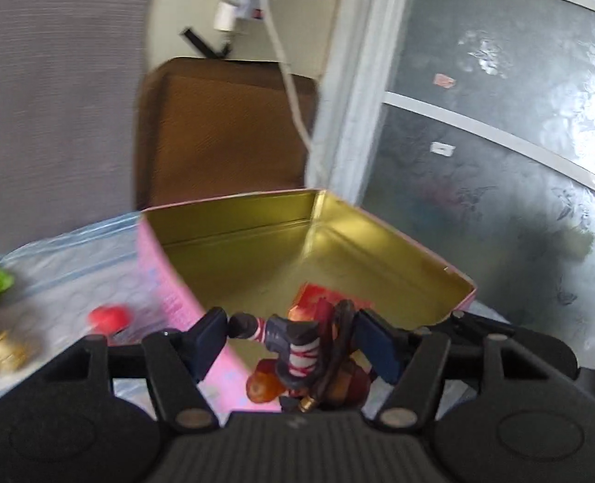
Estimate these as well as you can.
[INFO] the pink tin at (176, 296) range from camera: 0.29 meters
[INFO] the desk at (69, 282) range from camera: 0.34 meters
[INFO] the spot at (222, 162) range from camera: 0.54 meters
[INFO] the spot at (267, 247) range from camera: 0.50 meters
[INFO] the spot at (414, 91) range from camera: 0.54 meters
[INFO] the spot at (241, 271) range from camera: 0.44 meters
